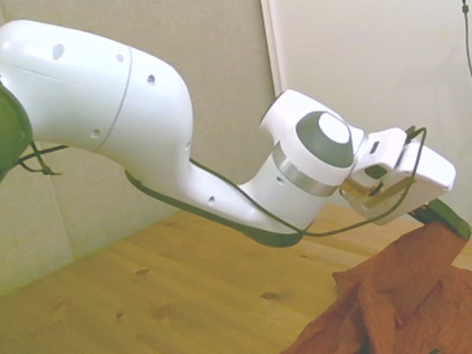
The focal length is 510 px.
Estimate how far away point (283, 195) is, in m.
0.609
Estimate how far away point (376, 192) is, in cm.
71.2
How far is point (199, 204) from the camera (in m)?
0.580
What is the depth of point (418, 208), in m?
0.736
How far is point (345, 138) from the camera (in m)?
0.620
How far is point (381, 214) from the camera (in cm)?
77.9
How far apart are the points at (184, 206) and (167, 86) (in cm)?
15.9
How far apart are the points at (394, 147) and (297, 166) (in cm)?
14.0
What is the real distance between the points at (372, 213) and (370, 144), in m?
0.145
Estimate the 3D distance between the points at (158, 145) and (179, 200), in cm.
9.9
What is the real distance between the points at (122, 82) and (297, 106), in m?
0.259
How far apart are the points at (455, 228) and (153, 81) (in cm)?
48.2
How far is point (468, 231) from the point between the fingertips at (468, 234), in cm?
1.1
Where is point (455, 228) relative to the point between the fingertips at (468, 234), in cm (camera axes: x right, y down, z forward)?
-2.4, -1.1, -1.7
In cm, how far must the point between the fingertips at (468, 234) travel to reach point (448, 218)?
5.1
